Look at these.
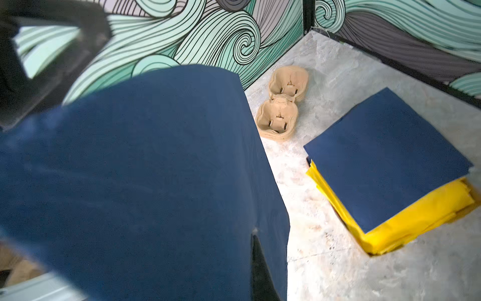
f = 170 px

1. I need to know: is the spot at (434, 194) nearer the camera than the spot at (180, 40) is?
yep
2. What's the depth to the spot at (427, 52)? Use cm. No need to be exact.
42 cm
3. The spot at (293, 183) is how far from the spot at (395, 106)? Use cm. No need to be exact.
26 cm
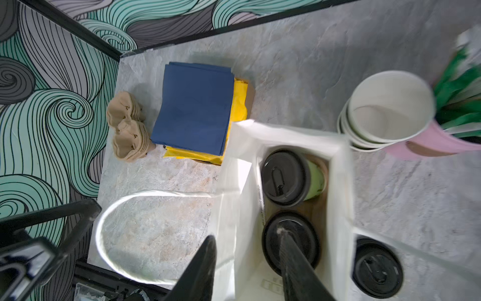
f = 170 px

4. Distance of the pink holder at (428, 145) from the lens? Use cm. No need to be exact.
24 cm
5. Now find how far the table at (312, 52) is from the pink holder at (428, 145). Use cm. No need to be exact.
31 cm
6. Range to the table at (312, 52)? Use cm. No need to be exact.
43 cm
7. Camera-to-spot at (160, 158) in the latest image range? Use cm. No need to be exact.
54 cm
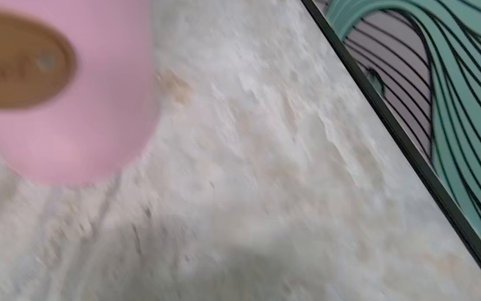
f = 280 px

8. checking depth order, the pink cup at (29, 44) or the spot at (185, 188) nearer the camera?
the pink cup at (29, 44)
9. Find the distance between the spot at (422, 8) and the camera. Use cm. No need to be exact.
28 cm
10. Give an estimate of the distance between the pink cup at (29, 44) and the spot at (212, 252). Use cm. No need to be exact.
12 cm
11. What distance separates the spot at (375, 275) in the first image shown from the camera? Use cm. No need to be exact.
33 cm
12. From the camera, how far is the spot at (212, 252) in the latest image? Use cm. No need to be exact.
15 cm
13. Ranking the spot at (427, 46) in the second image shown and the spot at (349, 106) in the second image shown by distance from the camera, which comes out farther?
the spot at (427, 46) in the second image shown
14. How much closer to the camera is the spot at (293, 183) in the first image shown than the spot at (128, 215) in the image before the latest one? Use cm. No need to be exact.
10 cm
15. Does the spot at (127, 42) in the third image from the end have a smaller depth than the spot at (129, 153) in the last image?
nope
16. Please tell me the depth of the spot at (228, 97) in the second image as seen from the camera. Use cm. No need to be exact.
44 cm
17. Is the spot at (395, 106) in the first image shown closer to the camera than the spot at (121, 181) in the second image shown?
yep
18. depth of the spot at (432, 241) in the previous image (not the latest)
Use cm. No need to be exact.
31 cm
